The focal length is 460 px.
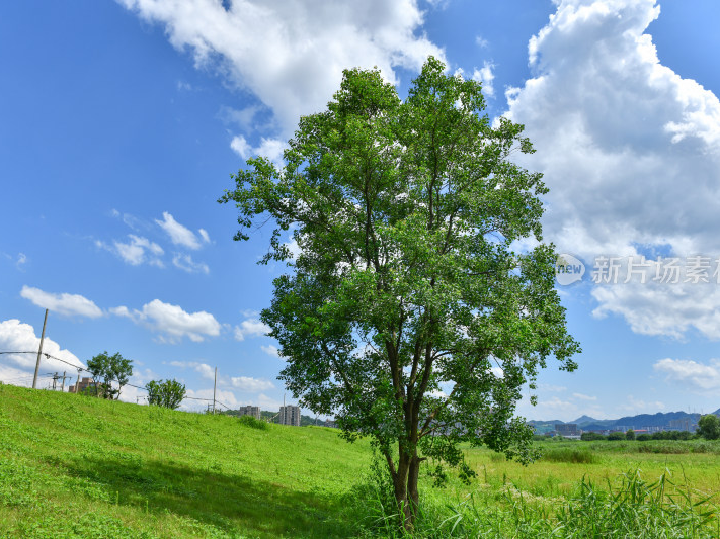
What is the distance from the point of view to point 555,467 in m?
42.5

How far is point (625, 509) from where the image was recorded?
8790 millimetres

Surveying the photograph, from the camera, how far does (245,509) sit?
1795 centimetres

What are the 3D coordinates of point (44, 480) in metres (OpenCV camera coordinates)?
(-10.01, 6.71, 15.01)

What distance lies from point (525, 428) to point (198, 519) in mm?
11618

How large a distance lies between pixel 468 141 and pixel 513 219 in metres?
3.82

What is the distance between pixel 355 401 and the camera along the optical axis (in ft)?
55.4

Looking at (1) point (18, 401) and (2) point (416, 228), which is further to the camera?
(1) point (18, 401)

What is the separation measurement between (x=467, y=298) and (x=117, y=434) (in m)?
22.8

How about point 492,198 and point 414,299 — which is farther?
point 492,198

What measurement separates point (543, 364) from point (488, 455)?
45.8m

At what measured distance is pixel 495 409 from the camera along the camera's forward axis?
1675cm

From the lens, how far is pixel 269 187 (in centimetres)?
1877

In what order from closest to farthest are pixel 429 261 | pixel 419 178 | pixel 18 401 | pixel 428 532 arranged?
pixel 428 532
pixel 429 261
pixel 419 178
pixel 18 401

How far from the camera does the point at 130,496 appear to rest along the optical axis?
16.1m

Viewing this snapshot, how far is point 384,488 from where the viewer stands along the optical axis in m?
19.0

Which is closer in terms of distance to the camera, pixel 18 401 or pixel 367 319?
pixel 367 319

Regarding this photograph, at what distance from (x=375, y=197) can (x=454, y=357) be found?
6.97 meters

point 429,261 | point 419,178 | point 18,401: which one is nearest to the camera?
point 429,261

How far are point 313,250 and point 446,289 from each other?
7.31 meters

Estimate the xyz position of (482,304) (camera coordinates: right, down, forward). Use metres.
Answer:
(4.24, 1.22, 15.81)

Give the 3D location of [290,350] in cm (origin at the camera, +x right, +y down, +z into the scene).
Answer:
(-275, 321, 1845)

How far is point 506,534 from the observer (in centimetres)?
1019
